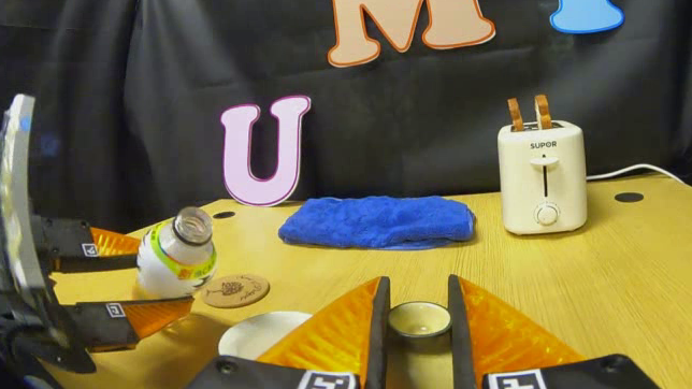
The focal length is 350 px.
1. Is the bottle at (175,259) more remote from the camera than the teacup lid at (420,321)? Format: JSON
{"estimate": true}
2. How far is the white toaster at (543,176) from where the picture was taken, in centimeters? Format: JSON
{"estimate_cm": 40.9}
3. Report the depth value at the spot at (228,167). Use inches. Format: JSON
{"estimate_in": 38.4}
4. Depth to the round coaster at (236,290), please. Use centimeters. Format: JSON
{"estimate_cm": 43.0}
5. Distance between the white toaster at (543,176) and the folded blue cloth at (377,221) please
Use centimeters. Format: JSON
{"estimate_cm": 28.5}
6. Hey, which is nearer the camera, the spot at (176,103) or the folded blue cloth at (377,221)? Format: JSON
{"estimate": "folded blue cloth at (377,221)"}
